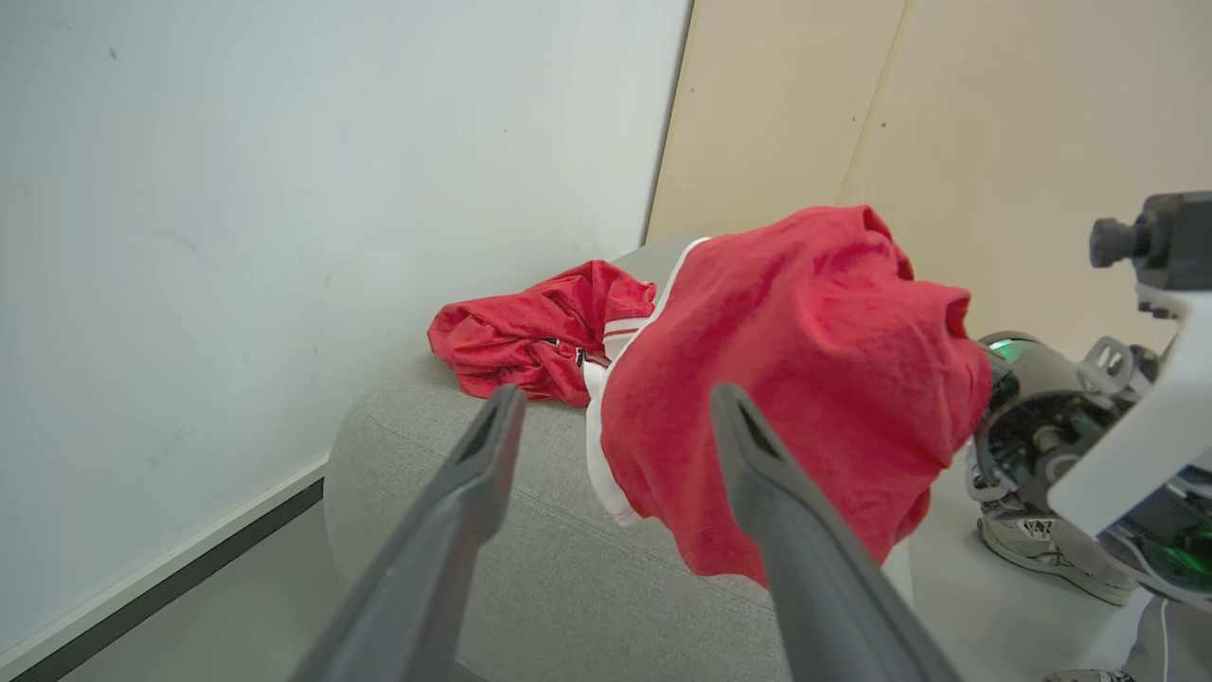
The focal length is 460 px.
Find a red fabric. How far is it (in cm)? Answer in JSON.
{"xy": [801, 318], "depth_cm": 15.7}
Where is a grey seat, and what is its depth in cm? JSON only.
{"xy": [591, 609], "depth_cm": 35.5}
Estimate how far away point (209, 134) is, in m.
0.438
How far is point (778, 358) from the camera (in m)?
0.162
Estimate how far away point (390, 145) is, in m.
0.634
